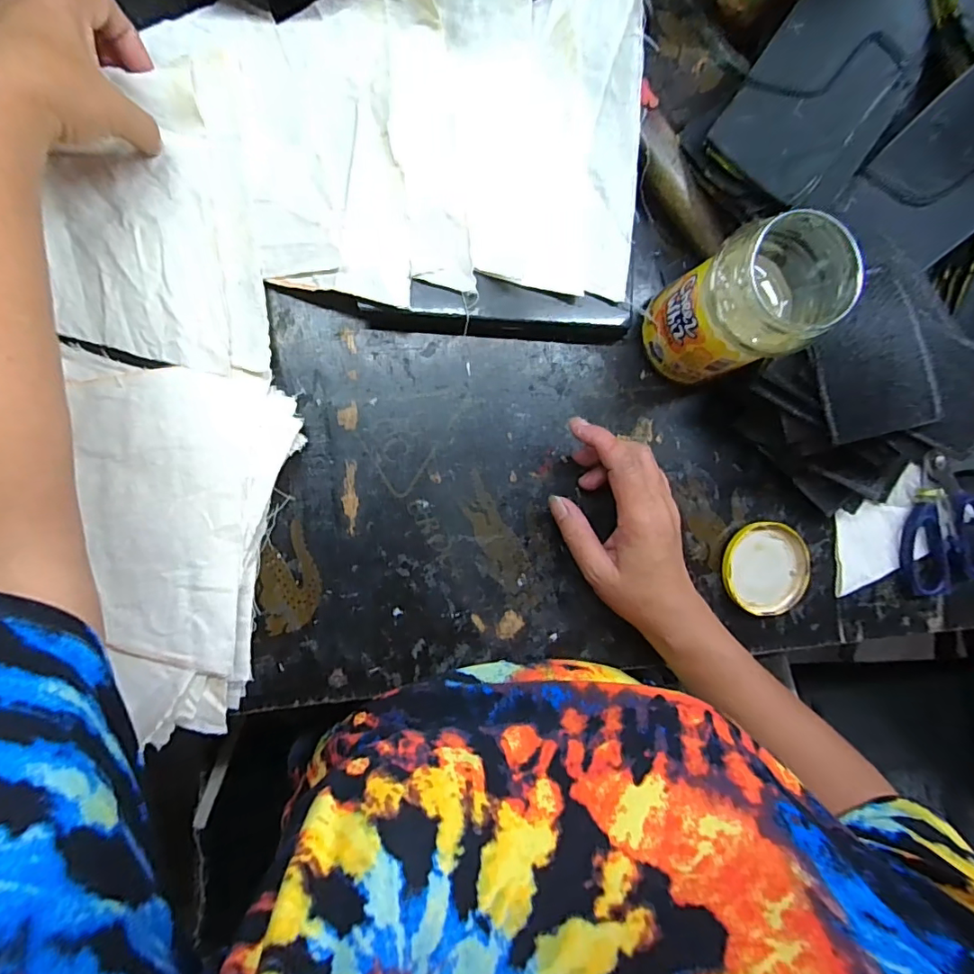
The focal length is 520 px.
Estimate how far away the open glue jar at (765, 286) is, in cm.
34.1
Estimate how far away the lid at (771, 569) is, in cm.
41.3
